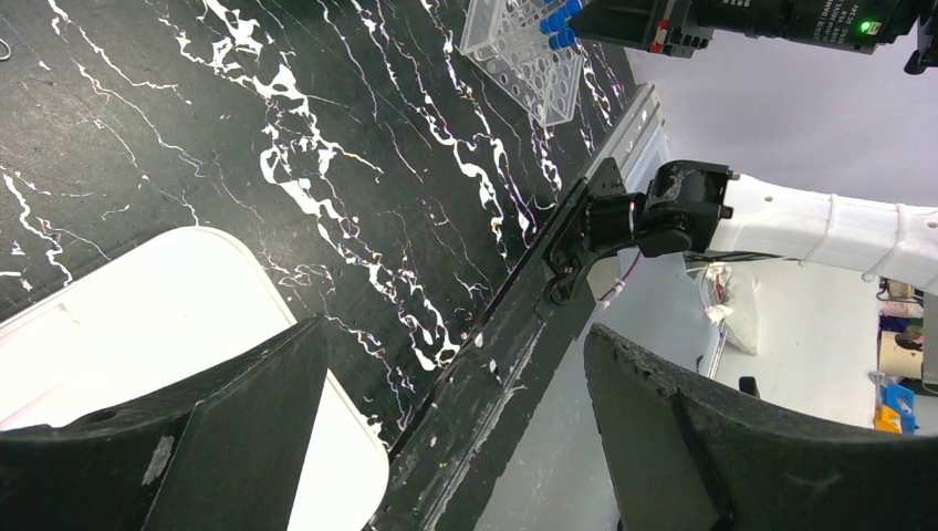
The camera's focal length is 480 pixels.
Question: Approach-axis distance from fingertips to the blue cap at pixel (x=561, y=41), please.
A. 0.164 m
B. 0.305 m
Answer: B

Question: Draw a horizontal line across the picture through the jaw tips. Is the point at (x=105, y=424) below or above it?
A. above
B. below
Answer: B

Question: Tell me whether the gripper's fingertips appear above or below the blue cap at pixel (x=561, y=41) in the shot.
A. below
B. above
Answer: A

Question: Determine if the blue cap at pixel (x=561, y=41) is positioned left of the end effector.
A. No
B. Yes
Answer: A

